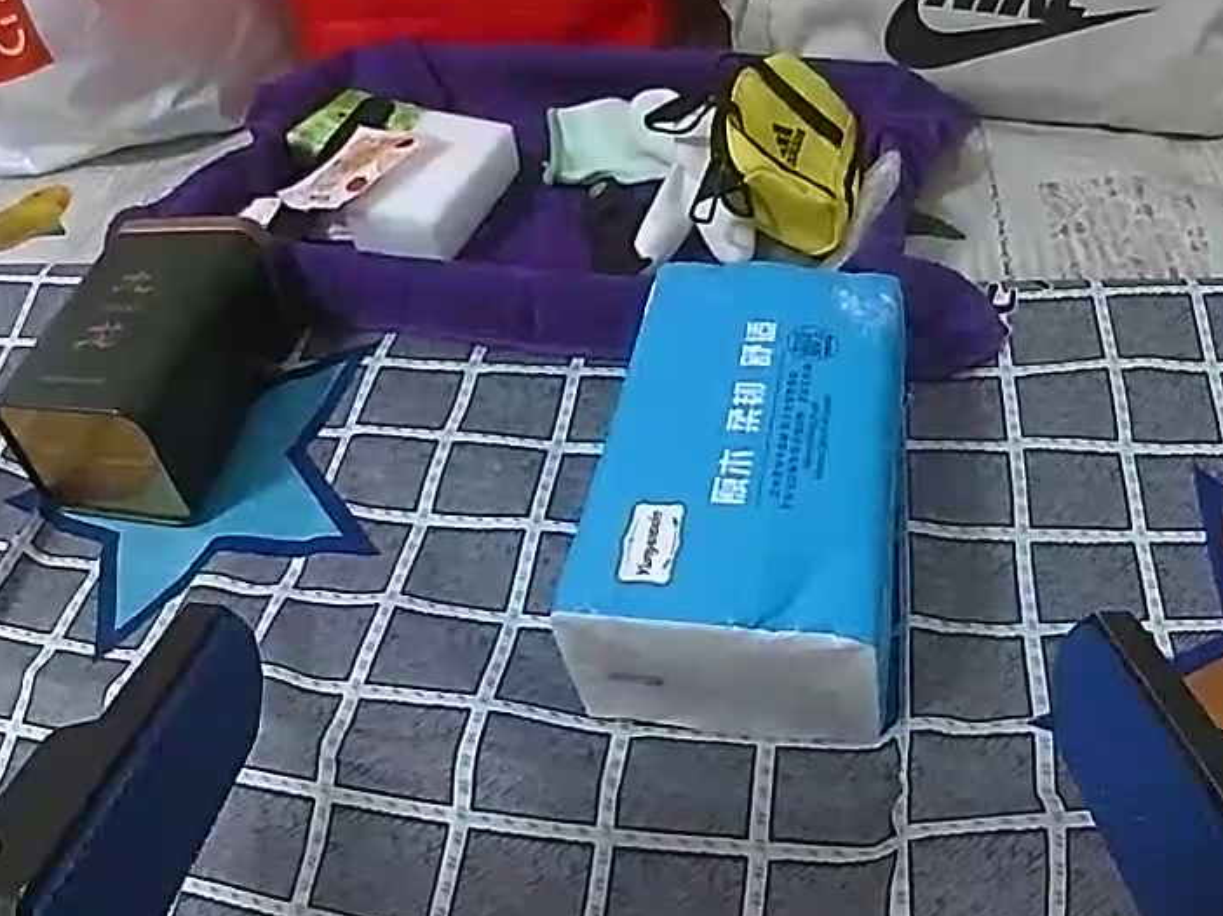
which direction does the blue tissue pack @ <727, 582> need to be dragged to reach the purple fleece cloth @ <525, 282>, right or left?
left
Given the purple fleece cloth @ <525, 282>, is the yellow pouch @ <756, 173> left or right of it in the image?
right
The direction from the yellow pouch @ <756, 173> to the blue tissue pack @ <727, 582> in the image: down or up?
down
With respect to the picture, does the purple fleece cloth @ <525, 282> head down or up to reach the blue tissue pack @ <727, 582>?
down
